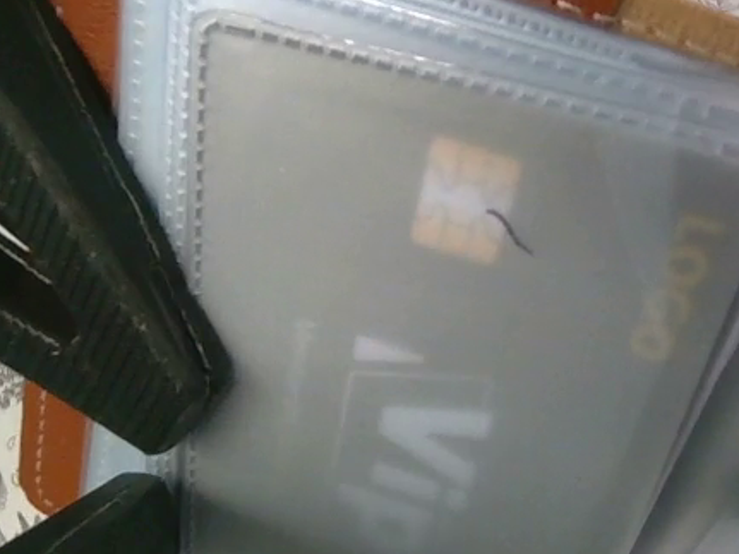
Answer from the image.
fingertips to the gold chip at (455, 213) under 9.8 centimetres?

Yes.

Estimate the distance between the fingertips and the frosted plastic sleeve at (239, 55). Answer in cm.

6.3 centimetres.

